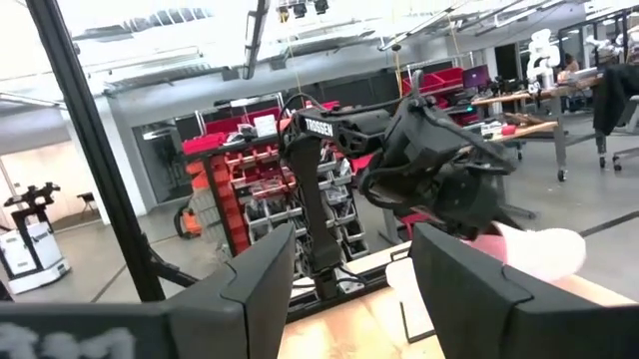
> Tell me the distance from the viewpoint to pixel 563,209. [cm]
about 266.6cm
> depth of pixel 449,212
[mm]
about 360mm
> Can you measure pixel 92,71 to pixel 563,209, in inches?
about 215.8in
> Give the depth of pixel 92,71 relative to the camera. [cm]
about 415.0cm
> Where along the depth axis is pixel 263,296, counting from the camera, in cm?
about 6.8cm
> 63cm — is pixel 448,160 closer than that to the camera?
yes
